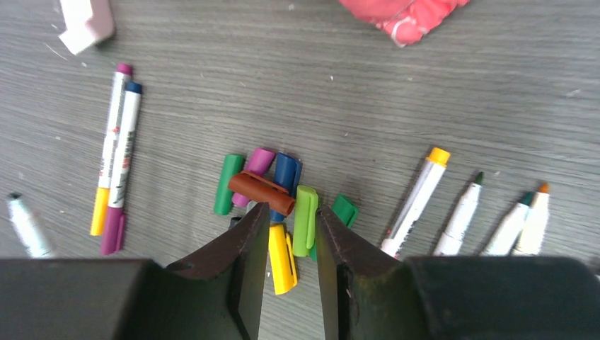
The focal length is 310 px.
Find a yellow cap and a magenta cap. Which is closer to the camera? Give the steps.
Yellow cap: pixel (100, 207), depth: about 24.6 cm
Magenta cap: pixel (261, 159), depth: about 19.0 cm
Comparison: 19.0 < 24.6
Closer: magenta cap
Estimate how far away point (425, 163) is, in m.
0.159
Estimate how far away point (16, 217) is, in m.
0.122
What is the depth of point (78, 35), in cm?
22.6
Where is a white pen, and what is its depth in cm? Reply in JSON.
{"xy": [453, 235], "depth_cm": 15.3}
